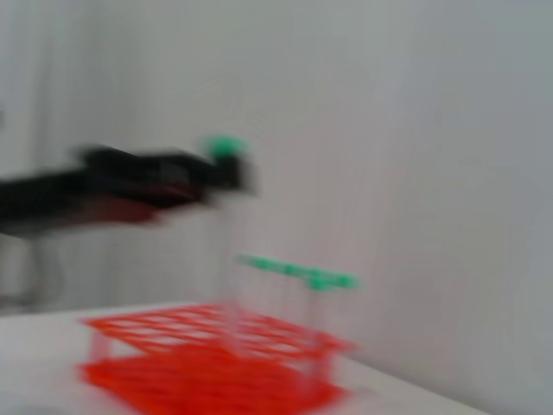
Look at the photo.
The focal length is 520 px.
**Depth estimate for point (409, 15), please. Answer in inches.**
about 21.9 in

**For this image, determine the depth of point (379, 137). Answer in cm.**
about 59.4 cm

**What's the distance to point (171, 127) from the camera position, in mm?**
about 890 mm

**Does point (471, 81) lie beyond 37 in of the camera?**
no

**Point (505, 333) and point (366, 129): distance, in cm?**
about 26.6 cm

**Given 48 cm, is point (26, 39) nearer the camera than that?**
no

